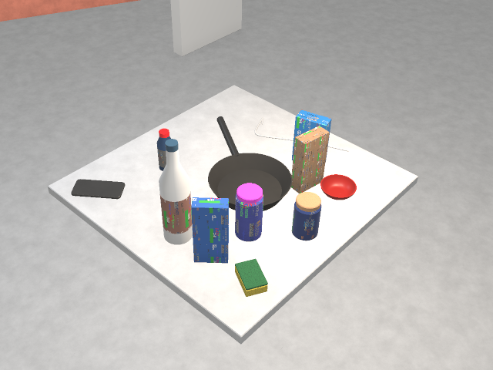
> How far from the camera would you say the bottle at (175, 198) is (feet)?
5ft
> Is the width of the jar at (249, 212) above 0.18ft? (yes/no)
yes
